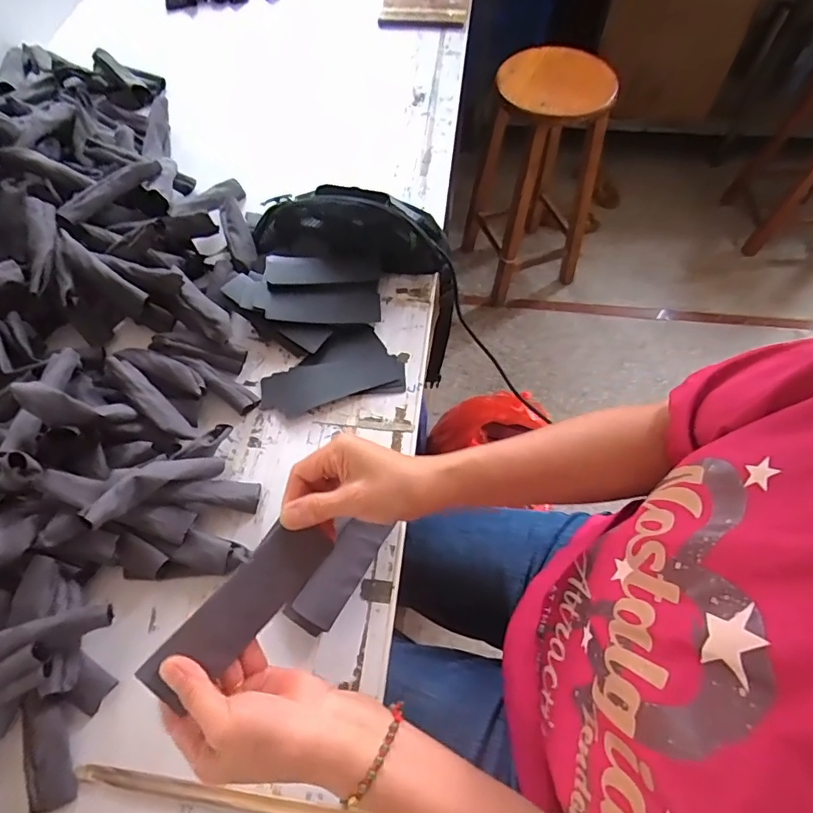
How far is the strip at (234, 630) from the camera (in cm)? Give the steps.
Opposite edges: (318, 526), (157, 696)
Real size ≈ 17.5 cm
Apparent size = √((318 - 157)² + (696 - 526)²) = 234 px
Focal length ≈ 500 px
Distance from the camera = focal length × real size / apparent size = 500 × 17.5 / 234 = 37.4 cm
